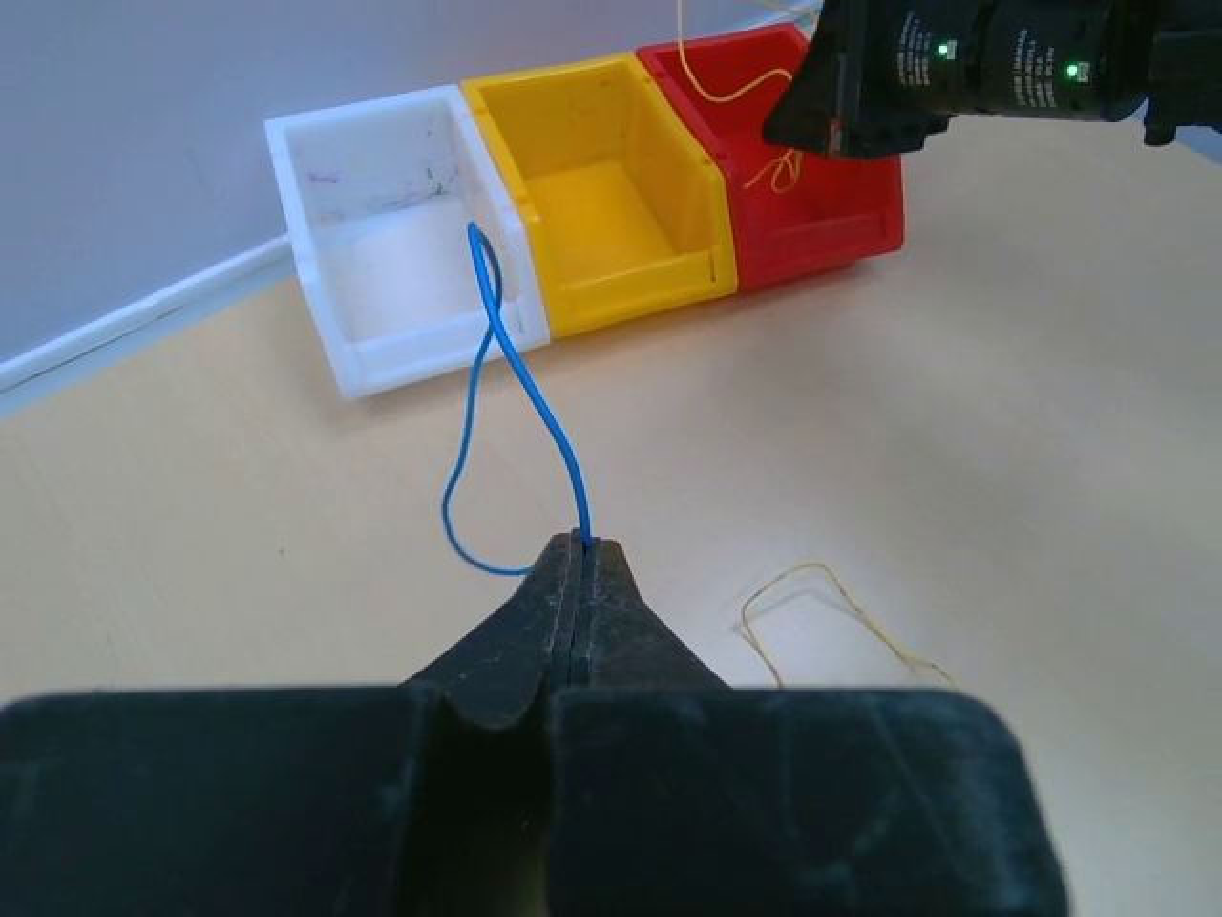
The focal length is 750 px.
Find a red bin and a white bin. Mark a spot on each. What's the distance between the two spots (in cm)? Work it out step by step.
Red bin: at (842, 218), depth ≈ 46.4 cm
White bin: at (384, 180), depth ≈ 49.5 cm
Difference across the image ≈ 29.8 cm
Depth difference = 49.5 - 46.4 = 3.1 cm
Total distance = √(difference across the image² + depth difference²) = √(29.8² + 3.1²) = 30.0 cm
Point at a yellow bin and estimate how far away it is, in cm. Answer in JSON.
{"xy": [617, 191], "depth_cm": 53.3}
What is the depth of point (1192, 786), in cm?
34.1
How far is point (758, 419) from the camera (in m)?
0.44
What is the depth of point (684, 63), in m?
0.51
